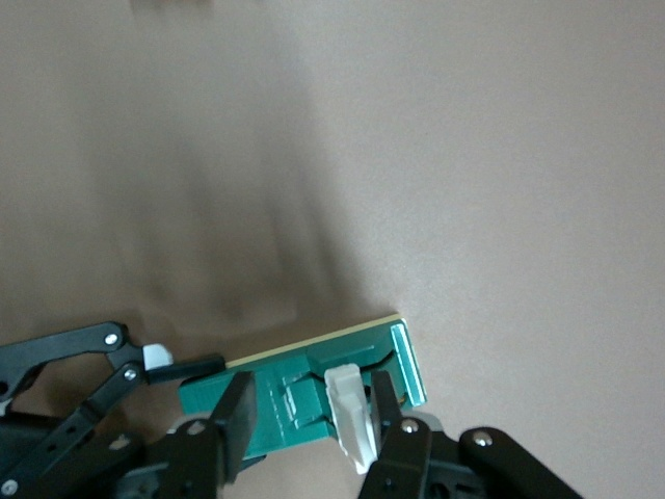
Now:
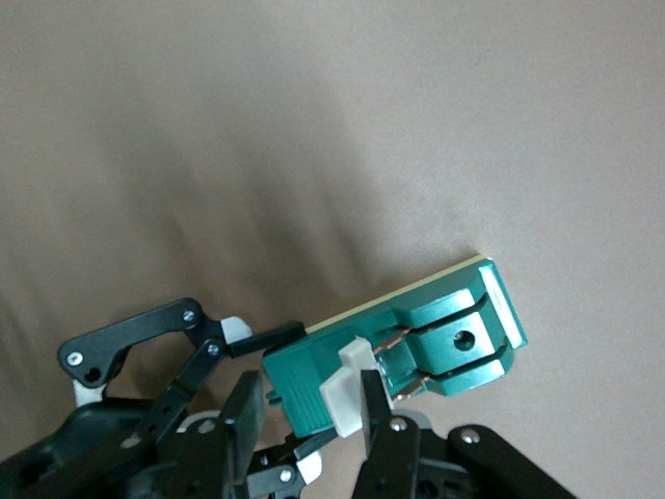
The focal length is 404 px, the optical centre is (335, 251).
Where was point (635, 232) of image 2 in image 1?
[533, 311]
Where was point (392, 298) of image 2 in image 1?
[309, 345]
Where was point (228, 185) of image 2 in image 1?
[174, 216]
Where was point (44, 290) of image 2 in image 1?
out of view
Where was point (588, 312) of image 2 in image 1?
[487, 378]
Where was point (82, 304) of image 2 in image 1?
[6, 310]
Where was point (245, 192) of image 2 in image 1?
[189, 226]
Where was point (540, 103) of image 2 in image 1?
[466, 187]
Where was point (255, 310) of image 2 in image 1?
[181, 338]
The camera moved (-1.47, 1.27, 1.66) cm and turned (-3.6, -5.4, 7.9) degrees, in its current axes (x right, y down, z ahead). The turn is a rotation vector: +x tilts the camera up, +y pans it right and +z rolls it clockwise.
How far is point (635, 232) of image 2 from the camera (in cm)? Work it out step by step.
In image 1: (533, 311)
Lens distortion: small
Corrected for the turn = (533, 311) rotated by (3.6, 5.4, -7.9) degrees = (586, 256)
Disparity in x = 586 - 635 = -49 px
Pixels from centre = 586 - 335 = 251 px
Depth = (focal length * move right - pixels from centre * move ahead) / disparity = (404 * (-1.47) - 251 * 1.66) / (-49) = (-593.88 - 416.66) / (-49) = -1010.54 / (-49) = 20.6 cm
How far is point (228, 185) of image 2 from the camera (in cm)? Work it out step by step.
In image 1: (174, 216)
Lens distortion: small
Corrected for the turn = (174, 216) rotated by (3.6, 5.4, -7.9) degrees = (211, 211)
Disparity in y = 211 - 185 = 26 px
Pixels from centre = 211 - 251 = -40 px
Depth = (focal length * move down - pixels from centre * move ahead) / disparity = (404 * 1.27 - (-40) * 1.66) / 26 = (513.08 - (-66.4)) / 26 = 579.48 / 26 = 22.3 cm
